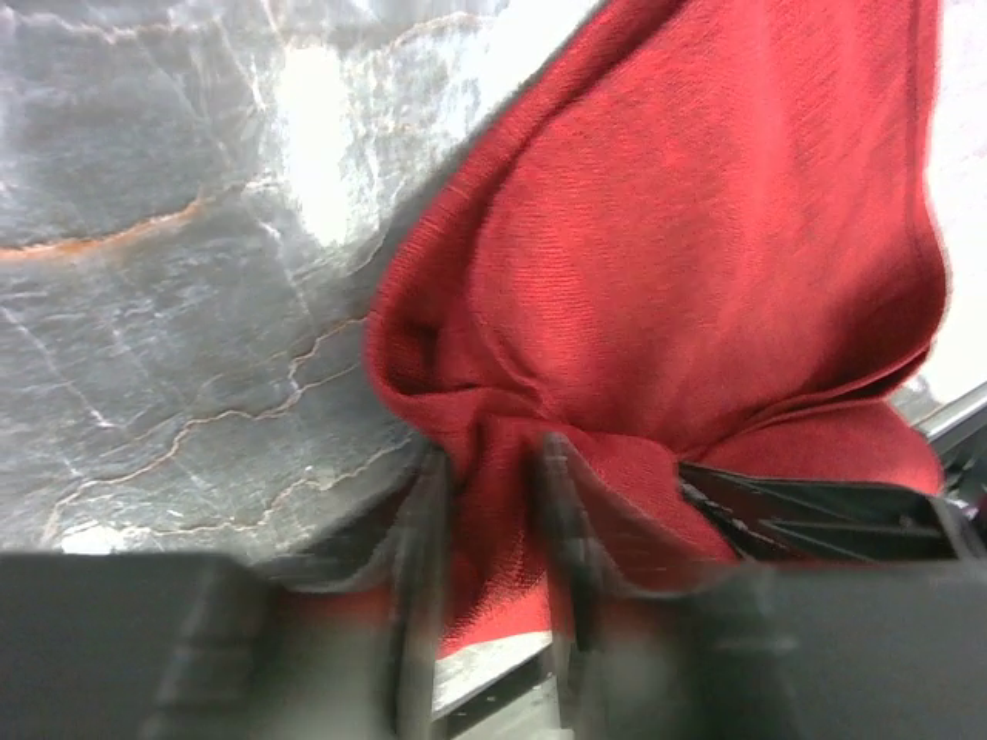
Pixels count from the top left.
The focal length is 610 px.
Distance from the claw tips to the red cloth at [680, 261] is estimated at 71 mm.
